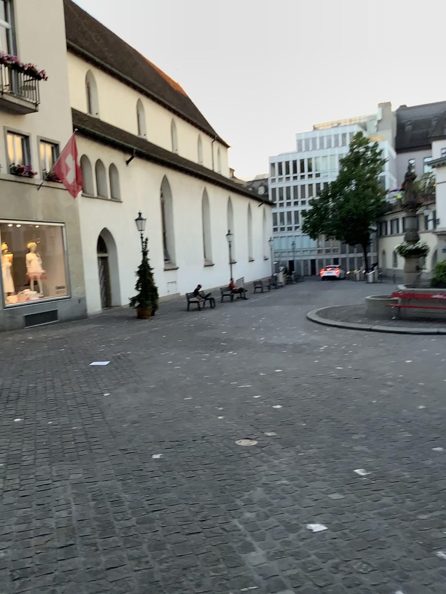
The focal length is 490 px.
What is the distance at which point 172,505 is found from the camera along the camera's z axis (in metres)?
3.03

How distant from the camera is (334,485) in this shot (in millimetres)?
3305

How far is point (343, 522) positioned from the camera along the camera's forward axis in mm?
2787

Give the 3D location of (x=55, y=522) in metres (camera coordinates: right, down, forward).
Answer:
(-0.96, 1.34, 2.86)

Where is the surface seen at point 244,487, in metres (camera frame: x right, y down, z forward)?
(0.15, 1.31, 3.28)

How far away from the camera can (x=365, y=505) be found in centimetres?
299

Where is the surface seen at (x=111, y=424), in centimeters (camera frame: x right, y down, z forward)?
(-107, 130, 477)

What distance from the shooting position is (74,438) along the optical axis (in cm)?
441

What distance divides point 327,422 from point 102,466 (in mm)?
2183

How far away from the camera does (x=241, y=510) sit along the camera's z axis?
2945 millimetres

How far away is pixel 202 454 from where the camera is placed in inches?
154

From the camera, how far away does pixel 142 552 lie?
2523mm

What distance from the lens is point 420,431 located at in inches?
175

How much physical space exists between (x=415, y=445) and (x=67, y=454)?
287 cm
